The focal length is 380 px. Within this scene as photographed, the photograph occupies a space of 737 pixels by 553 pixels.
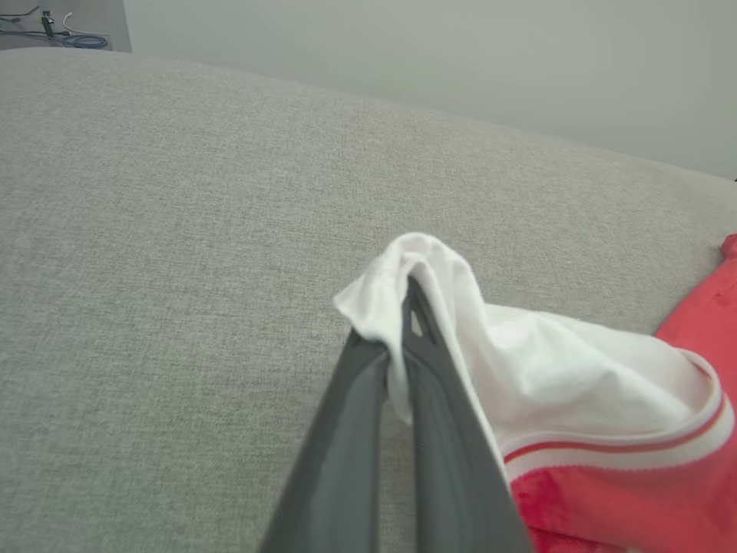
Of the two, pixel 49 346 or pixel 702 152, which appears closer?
pixel 49 346

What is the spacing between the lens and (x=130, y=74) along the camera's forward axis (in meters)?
0.305

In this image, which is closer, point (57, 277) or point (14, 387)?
point (14, 387)

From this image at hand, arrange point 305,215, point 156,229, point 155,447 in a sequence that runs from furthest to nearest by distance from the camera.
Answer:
point 305,215, point 156,229, point 155,447

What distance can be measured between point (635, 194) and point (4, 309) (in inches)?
17.52

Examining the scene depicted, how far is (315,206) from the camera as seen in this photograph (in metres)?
0.225

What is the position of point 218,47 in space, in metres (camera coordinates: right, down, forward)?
(-0.226, -0.346, 0.554)

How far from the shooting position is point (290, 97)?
328 mm

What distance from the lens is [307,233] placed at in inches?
8.25

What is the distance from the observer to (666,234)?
0.294 meters

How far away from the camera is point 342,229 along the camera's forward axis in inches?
8.55

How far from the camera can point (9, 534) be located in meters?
0.113

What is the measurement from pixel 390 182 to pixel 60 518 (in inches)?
8.97

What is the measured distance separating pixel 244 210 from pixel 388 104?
8.70 inches

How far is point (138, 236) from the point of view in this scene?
18.7 centimetres

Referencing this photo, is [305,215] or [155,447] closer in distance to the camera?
[155,447]

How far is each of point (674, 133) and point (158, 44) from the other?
2.882ft

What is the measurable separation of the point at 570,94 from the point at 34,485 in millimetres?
744

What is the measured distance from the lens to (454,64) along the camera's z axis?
22.18 inches

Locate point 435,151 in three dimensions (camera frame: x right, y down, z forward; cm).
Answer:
(5.5, -10.3, 30.4)

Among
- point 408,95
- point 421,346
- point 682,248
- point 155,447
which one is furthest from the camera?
point 408,95

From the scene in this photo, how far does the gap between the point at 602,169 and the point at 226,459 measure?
404 mm

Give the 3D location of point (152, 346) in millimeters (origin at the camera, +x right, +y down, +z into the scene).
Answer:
(-88, 28, 155)
